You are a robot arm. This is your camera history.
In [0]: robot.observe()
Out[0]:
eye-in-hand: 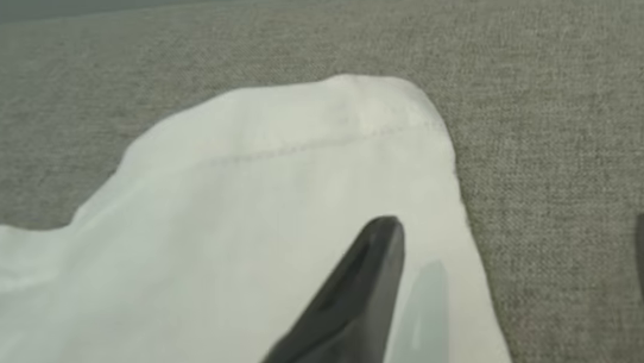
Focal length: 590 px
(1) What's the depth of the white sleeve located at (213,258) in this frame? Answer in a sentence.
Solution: The z-distance from the camera to the white sleeve located at (213,258) is 136 millimetres.
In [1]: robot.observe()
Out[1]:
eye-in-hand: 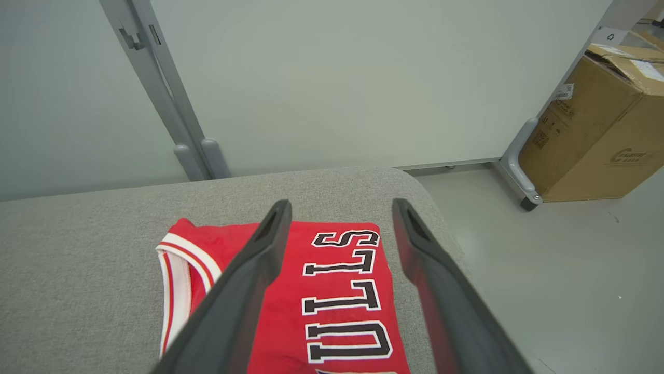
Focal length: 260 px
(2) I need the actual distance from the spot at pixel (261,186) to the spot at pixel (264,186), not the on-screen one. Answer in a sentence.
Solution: The straight-line distance between the spot at pixel (261,186) and the spot at pixel (264,186) is 4 millimetres.
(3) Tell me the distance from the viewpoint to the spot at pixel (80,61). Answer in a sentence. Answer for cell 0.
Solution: From where the picture was taken, the spot at pixel (80,61) is about 214 millimetres away.
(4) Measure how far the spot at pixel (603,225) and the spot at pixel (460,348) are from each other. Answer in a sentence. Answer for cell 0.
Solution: distance from the spot at pixel (603,225) to the spot at pixel (460,348) is roughly 36 millimetres
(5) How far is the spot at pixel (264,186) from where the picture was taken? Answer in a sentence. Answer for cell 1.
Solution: The spot at pixel (264,186) lies at roughly 338 millimetres from the camera.
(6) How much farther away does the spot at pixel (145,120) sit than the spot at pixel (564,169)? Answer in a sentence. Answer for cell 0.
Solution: Relative to the spot at pixel (564,169), the spot at pixel (145,120) is further back by 64 millimetres.
